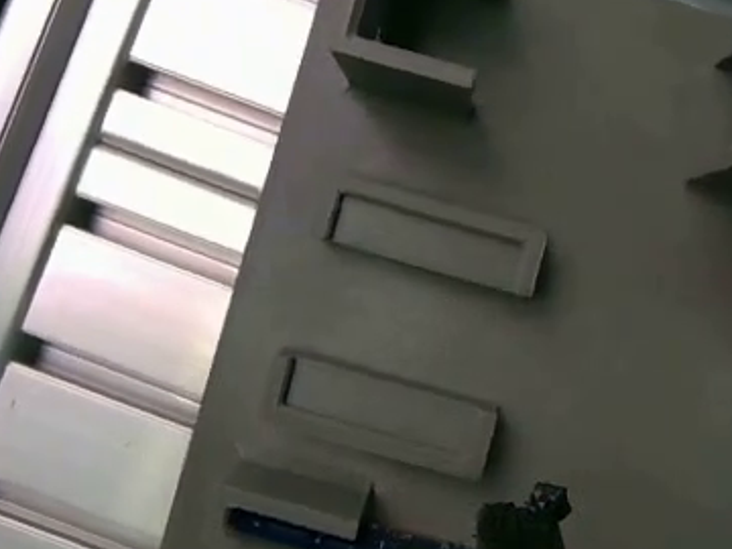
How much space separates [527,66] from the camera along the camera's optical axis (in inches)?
8.22

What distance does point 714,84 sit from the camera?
20.3cm

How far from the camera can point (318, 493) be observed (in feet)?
0.67

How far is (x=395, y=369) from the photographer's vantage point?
0.702 ft

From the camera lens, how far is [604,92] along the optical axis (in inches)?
8.13

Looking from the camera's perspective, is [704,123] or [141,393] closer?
[704,123]

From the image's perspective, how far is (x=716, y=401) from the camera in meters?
0.21

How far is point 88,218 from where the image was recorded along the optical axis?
9.18 inches

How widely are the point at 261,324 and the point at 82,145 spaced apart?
0.07 m

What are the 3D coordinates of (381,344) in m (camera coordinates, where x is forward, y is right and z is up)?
(0.214, 0.004, -0.018)

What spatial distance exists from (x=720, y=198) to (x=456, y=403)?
0.09 metres

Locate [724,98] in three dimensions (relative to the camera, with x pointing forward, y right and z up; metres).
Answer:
(0.203, 0.096, 0.047)

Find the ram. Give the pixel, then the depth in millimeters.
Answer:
(328, 541), 196 millimeters

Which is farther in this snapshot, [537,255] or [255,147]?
[255,147]

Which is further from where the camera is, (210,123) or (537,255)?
(210,123)

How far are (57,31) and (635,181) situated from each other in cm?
16.3

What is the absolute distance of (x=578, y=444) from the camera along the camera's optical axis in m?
0.21

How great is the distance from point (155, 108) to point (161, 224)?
0.03m
